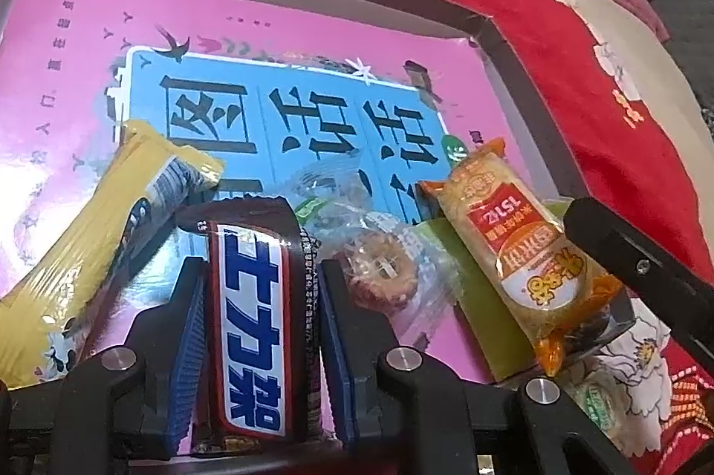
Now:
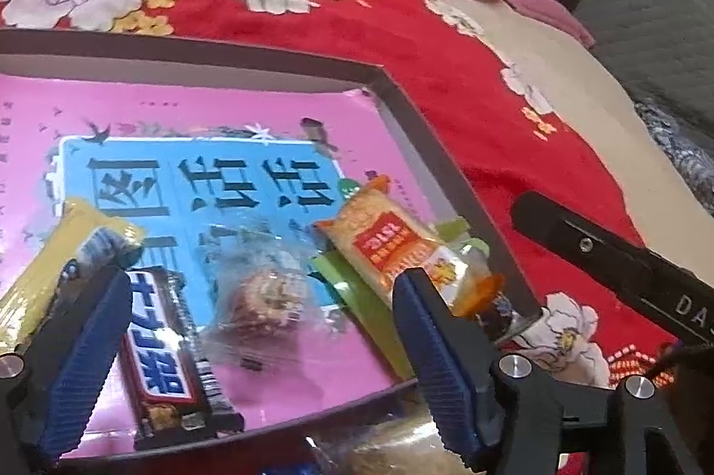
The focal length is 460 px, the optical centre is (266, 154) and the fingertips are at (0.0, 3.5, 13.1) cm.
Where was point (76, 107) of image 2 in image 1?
[150, 14]
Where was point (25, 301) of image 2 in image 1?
[81, 256]
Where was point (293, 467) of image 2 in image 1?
out of view
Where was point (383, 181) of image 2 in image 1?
[498, 145]
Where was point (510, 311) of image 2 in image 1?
[608, 315]
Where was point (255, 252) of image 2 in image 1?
[355, 209]
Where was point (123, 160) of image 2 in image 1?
[203, 81]
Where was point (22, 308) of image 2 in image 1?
[77, 266]
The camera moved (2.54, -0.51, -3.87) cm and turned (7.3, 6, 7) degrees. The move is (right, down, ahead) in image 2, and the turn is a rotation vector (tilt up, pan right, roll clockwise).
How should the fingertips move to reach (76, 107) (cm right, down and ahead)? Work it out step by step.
Same point in image 1: (150, 14)
Lens distortion: too large to triangulate
Estimated depth ≈ 24.6 cm
Right of the camera ≈ -10.9 cm
Down from the camera ≈ -2.7 cm
Offset = (right, down, depth) − fingertips = (-10.9, -2.7, 24.6) − (0.0, 3.5, 13.1) = (-10.9, -6.2, 11.5) cm
Between the fingers? no
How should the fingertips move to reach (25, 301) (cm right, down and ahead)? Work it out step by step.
Same point in image 1: (81, 256)
Lens distortion: too large to triangulate
Estimated depth ≈ 13.0 cm
Right of the camera ≈ -7.9 cm
Down from the camera ≈ 4.8 cm
Offset = (right, down, depth) − fingertips = (-7.9, 4.8, 13.0) − (0.0, 3.5, 13.1) = (-7.9, 1.3, -0.1) cm
Between the fingers? no
